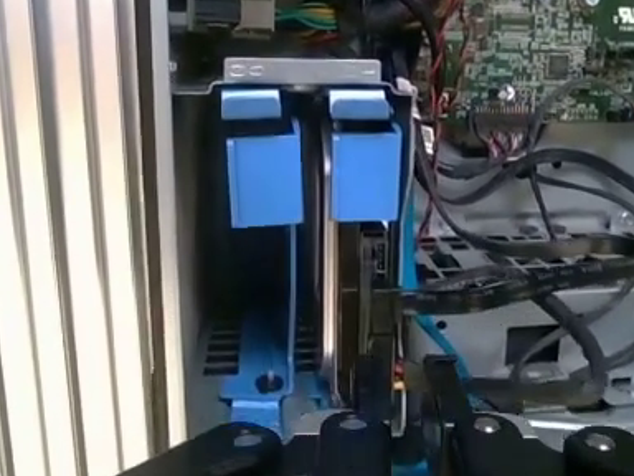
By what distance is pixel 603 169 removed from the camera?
1.143 feet

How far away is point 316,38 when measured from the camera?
0.254 metres

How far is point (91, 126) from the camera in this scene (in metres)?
0.332

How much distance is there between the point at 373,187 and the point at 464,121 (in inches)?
6.13

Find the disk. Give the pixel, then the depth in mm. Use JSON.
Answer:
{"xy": [357, 308], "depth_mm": 209}

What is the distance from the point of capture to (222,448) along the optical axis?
10.1 centimetres

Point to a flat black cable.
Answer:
[519, 271]

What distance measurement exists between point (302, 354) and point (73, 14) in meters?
0.203

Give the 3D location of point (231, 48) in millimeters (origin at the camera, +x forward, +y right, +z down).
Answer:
(215, -28, -63)

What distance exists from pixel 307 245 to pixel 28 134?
0.185 metres

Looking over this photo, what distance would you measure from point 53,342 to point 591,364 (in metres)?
0.269

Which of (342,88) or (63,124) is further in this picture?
(63,124)

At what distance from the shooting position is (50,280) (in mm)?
350

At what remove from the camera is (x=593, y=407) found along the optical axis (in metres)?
0.271

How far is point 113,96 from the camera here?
0.329 metres

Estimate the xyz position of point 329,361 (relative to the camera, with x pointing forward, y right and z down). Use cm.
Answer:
(22.0, 0.4, 4.0)

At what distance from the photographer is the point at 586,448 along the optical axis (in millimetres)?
95

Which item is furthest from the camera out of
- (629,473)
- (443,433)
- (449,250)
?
(449,250)

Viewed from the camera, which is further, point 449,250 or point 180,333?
point 449,250
